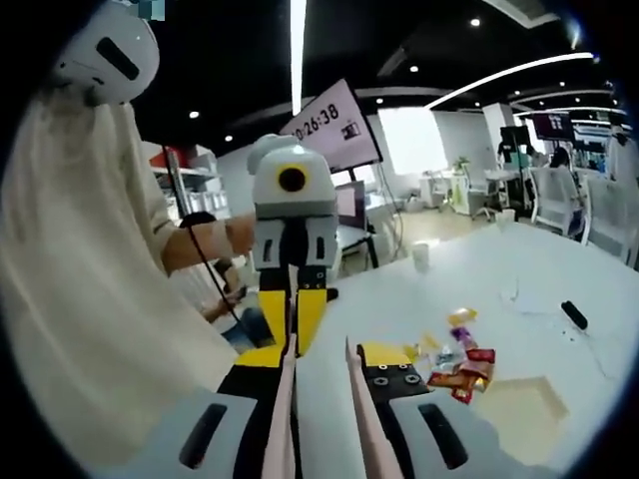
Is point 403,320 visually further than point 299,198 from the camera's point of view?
Yes

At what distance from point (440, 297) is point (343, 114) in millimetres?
719

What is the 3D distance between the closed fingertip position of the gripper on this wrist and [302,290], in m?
0.044

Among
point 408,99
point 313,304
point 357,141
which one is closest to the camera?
point 313,304

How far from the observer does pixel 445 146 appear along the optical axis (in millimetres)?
4327

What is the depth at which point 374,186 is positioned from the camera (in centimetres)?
456.7

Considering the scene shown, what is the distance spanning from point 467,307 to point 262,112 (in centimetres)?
403.0

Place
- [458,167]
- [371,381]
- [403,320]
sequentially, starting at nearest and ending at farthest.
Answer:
[371,381], [403,320], [458,167]

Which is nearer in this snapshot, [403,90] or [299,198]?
[299,198]

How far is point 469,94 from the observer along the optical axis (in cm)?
316.1

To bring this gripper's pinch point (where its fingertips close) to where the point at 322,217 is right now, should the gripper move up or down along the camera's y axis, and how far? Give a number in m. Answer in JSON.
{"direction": "up", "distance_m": 0.084}

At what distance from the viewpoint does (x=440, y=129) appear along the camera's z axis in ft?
13.885

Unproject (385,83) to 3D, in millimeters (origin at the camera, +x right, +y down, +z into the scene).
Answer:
(1215, -3185, 3062)

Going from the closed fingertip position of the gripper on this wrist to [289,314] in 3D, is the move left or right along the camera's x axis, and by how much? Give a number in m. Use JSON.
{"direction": "left", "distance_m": 0.036}

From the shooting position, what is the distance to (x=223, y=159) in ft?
13.606

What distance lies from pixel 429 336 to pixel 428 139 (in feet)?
17.821

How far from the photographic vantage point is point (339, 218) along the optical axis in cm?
116.8

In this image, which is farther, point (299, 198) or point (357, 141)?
point (357, 141)

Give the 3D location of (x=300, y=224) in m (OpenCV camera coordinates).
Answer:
(-0.022, -0.022, 0.203)

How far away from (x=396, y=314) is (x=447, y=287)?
0.636 feet

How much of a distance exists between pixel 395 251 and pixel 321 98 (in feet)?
7.593

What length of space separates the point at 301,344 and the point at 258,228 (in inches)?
4.57

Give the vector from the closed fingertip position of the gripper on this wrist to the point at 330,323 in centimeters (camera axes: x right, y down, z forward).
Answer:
(1.2, 17.0, 46.8)

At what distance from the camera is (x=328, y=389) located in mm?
372

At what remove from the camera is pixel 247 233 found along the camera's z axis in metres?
0.265

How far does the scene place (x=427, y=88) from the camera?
3.125 meters

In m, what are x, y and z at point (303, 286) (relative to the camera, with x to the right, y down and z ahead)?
(-0.015, 0.030, 0.157)
